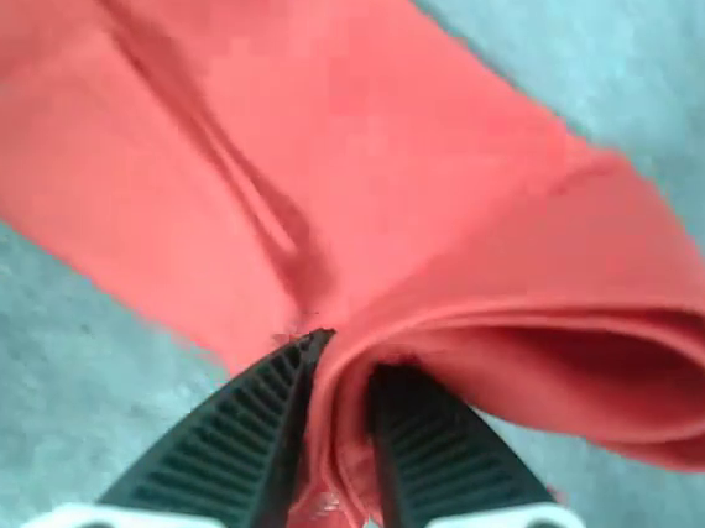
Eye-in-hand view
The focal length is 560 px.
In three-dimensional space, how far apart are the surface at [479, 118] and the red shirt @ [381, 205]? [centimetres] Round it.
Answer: 4cm
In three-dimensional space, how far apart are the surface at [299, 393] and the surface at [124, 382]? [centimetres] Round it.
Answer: 13cm
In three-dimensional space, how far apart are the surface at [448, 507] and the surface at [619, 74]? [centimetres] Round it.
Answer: 17cm
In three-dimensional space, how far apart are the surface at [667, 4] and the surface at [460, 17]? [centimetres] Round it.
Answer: 7cm
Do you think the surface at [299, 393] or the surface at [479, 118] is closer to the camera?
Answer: the surface at [299, 393]
